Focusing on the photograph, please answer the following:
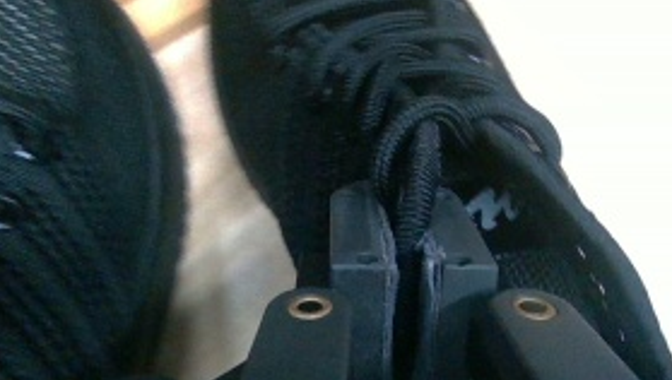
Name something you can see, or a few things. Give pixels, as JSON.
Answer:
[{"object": "black trainer", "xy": [398, 123]}]

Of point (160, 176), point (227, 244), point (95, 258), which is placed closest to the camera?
point (95, 258)

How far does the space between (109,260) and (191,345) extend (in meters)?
0.050

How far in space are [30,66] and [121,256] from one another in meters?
0.061

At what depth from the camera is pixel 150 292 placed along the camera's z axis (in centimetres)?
16.4

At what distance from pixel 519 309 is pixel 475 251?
0.013 metres

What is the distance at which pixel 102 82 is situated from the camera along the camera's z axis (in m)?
0.162

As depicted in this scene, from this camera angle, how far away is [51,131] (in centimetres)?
14.8

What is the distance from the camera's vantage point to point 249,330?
0.605 feet

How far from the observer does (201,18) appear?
0.221 metres

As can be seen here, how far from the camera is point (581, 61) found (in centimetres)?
22.1

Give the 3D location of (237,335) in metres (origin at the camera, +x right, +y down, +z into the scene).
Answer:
(-0.035, 0.052, 0.184)

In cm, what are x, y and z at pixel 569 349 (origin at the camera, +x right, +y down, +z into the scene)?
(2.9, 2.0, 6.4)

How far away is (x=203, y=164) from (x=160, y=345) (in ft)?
0.227

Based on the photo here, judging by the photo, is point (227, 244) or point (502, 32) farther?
point (502, 32)

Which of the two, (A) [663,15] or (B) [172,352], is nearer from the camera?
(B) [172,352]

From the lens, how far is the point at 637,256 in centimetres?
19.3

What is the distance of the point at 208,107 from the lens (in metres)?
0.213
